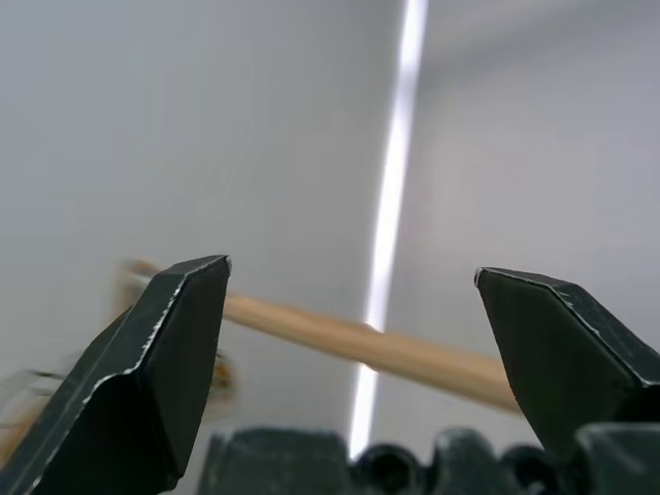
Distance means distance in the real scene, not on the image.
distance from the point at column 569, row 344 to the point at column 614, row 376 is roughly 0.9 cm
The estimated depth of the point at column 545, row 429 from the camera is 7.5 cm.
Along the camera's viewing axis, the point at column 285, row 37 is 87.4 cm out.
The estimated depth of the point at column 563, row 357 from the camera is 7.1 cm.
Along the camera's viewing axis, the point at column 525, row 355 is 8.3 cm out.
